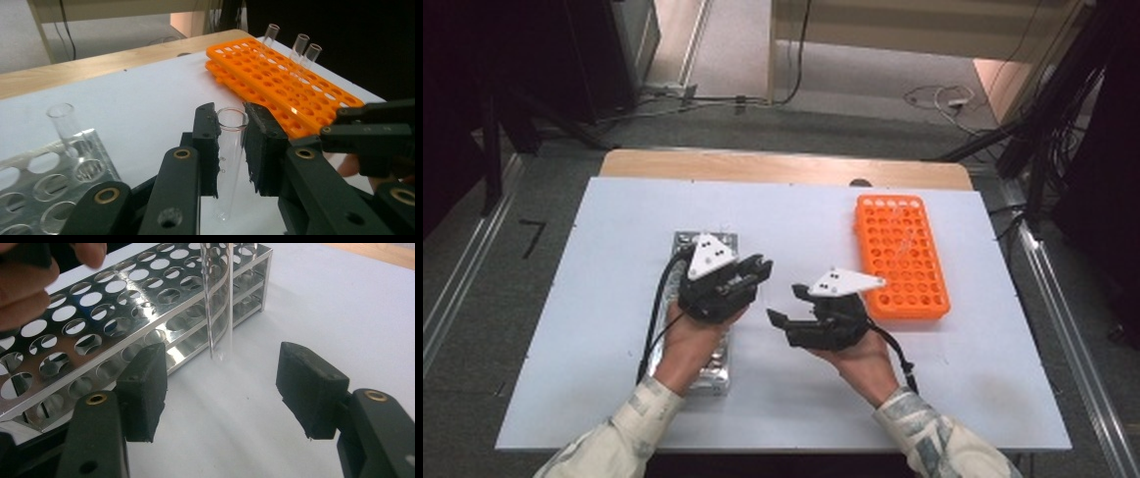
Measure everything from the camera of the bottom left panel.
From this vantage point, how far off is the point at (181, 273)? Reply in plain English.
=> That's 0.188 m.
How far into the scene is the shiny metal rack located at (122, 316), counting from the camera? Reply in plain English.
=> 0.160 m or so.
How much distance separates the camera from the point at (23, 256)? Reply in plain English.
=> The point at (23, 256) sits about 0.105 m away.
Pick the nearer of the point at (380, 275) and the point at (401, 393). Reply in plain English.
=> The point at (401, 393) is the nearer one.
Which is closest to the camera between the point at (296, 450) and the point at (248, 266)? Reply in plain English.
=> Going with the point at (296, 450).
